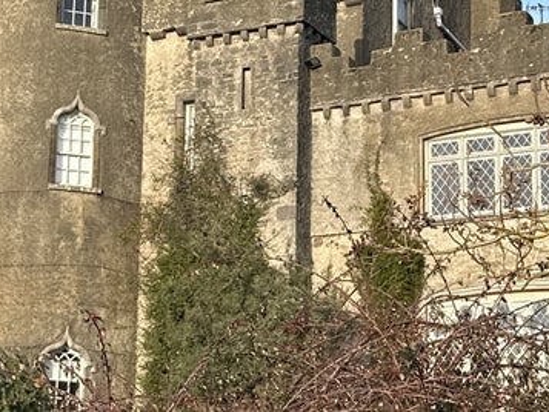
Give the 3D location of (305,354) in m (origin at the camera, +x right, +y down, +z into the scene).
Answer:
(0.17, 0.83, 7.81)

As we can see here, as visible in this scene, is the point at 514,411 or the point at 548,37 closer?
the point at 514,411

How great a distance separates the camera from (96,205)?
22.5m

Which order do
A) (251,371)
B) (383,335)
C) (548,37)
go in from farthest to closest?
(548,37) → (251,371) → (383,335)

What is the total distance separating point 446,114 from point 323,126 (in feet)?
6.61

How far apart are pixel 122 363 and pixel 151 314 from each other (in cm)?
104

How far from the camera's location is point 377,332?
7292 millimetres

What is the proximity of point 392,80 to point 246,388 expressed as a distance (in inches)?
453

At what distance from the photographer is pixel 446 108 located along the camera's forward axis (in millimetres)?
21363

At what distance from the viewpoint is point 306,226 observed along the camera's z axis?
21736mm

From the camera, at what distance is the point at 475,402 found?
22.9 ft

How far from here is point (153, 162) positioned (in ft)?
75.9

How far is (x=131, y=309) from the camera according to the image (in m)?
22.5

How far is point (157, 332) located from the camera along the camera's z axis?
21418mm

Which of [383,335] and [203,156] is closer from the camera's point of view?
[383,335]

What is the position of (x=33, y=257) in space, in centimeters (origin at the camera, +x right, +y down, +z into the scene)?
(-381, 81, 2206)

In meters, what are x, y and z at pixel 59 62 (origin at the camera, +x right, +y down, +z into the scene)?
(-3.52, -2.35, 22.83)

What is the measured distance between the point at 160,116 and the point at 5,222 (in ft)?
10.4

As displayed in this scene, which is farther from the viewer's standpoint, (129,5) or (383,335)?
(129,5)

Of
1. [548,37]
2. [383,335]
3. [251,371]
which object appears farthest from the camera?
[548,37]

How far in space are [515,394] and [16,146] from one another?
16315mm

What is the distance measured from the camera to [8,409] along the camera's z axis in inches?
720

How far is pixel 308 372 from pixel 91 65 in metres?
15.5
